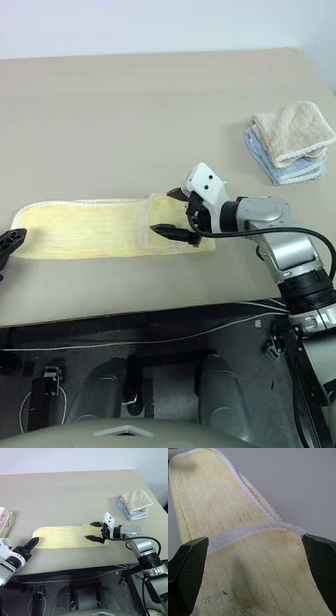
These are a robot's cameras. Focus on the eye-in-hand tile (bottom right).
Camera-to-whitish hem at pixel <248, 532> range? (Unit: cm) No need to be exact. Say it as you would aloud. Answer: fifteen centimetres
Depth of pixel <259, 578> from the viewer? (Unit: cm) No need to be exact. Say it as you would aloud. Answer: twelve centimetres
Range to pixel <252, 597>? (Unit: cm) No need to be exact. Say it as you would aloud. Answer: eleven centimetres
What distance separates pixel <214, 517> from the camera? (Unit: cm) No need to be exact. Say it as you would aloud. Answer: seventeen centimetres
